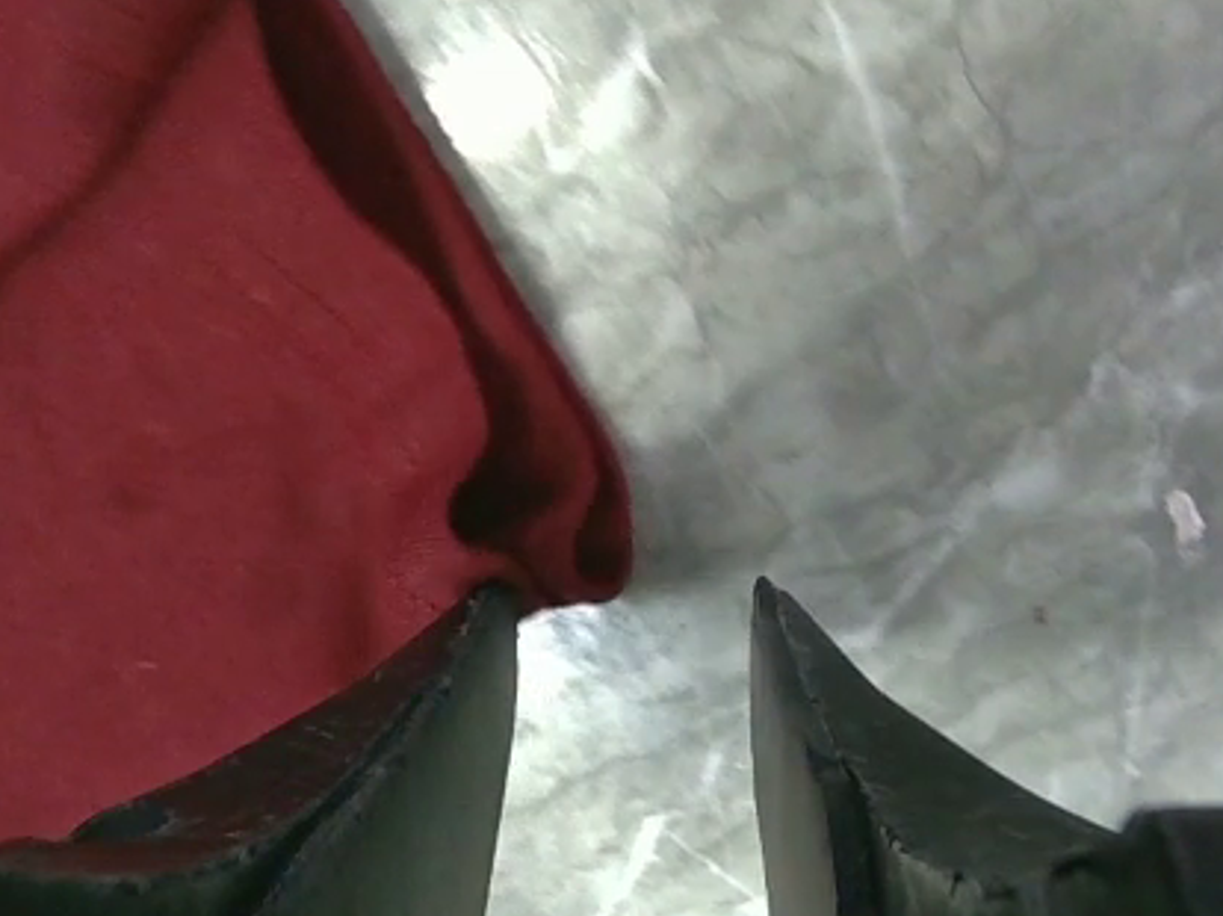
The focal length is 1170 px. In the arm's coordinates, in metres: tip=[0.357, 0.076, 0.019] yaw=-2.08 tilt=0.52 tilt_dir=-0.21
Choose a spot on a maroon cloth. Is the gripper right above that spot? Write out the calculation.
Maroon cloth: at (137, 391)
Where the gripper would land: (640, 594)
Error right in the image ≈ -0.065 m
Error up in the image ≈ 0.028 m
Image right, in the arm's axes = (cos(yaw), sin(yaw)) = (cos(-2.08), sin(-2.08)) = (-0.487, -0.873)
Image up, in the arm's axes = (-sin(yaw), cos(yaw)) = (0.873, -0.487)
Move = error right × image right + error up × image up = -0.065 × (-0.487, -0.873) + 0.028 × (0.873, -0.487) = (0.056, 0.043) m
Target = tip + move = (0.357, 0.076) + (0.056, 0.043) = (0.413, 0.119) m
Distance to move = √(0.056² + 0.043²) = 0.071 m
Lined up (within 0.02 m)? 0.071 ≥ 0.02, so no
